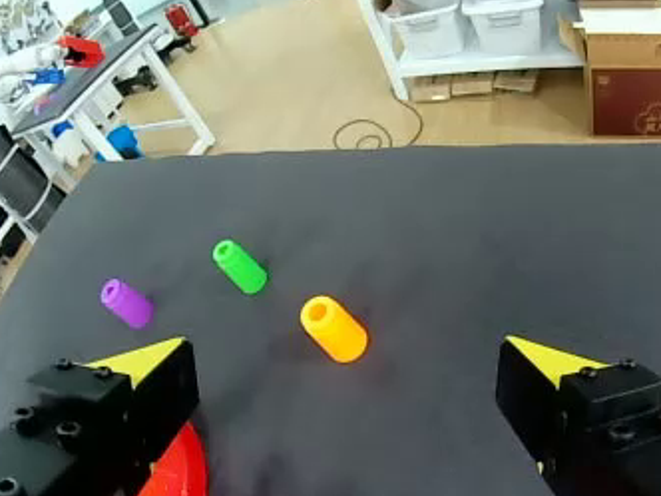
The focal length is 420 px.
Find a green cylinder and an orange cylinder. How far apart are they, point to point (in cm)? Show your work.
Green cylinder: pixel (231, 255), depth ~ 36.8 cm
Orange cylinder: pixel (337, 331), depth ~ 29.1 cm
Gap in the image plane ~ 10.9 cm
Depth gap = 36.8 - 29.1 = 7.7 cm
Straight-line distance = sqrt(gap in the image plane**2 + depth gap**2) = sqrt(10.9**2 + 7.7**2) = 13.3 cm
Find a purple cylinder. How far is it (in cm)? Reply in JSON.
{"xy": [134, 309], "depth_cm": 40.2}
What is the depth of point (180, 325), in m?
0.395
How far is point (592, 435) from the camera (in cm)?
6.6
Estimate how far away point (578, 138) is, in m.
1.389
